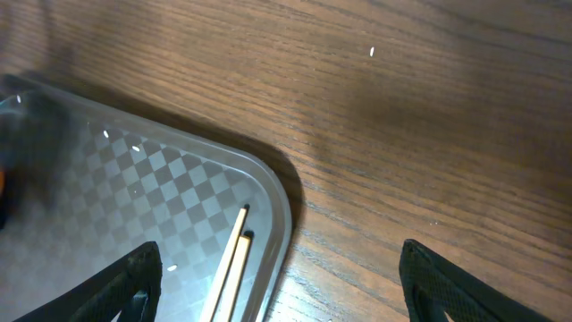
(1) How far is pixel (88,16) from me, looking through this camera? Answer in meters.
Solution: approx. 0.249m
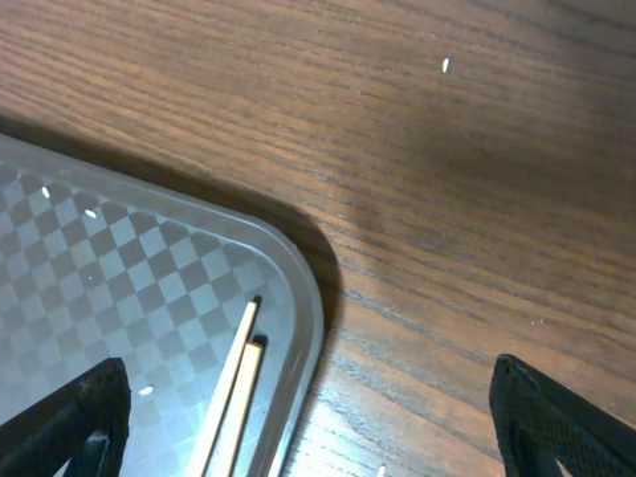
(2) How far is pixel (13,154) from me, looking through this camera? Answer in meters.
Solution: approx. 0.228m
